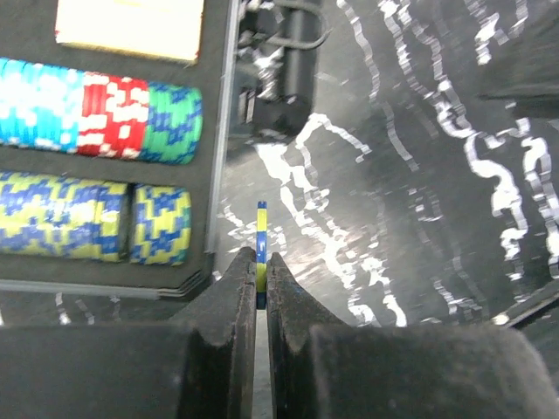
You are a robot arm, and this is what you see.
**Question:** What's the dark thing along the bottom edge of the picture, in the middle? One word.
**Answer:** Gripper

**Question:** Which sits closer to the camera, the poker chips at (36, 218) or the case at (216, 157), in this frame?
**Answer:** the poker chips

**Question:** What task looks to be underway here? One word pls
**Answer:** Sorting

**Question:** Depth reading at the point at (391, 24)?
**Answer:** The point at (391, 24) sits about 10.8 inches away.

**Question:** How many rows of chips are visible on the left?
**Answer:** There are two rows.

